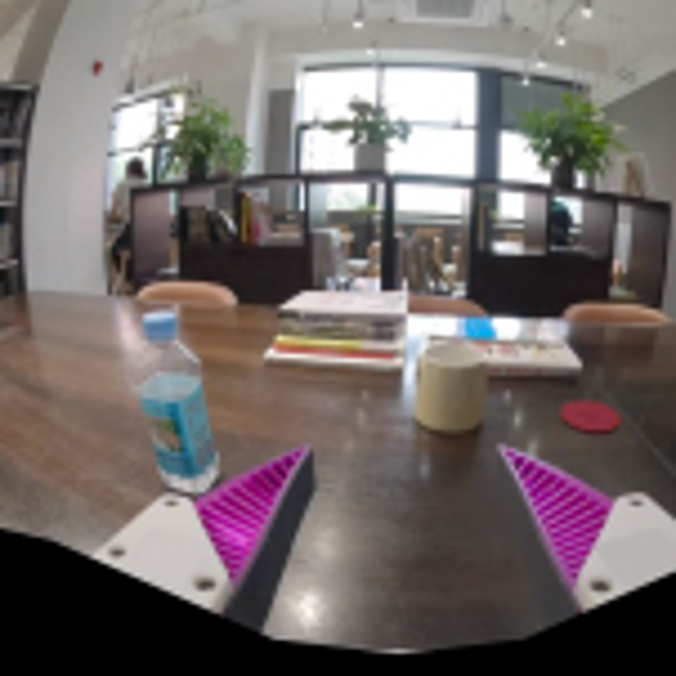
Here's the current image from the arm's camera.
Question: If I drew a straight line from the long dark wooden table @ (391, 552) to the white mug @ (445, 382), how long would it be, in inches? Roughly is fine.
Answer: approx 8 inches

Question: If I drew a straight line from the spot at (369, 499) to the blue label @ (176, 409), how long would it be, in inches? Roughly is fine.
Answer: approx 7 inches

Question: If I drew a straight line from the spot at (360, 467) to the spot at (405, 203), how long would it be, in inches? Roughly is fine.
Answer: approx 223 inches

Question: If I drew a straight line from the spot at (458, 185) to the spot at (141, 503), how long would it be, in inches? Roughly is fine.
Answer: approx 67 inches

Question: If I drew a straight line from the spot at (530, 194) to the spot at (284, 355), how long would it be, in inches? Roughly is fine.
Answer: approx 64 inches

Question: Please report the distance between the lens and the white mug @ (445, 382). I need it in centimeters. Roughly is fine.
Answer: It's roughly 43 centimeters from the lens.

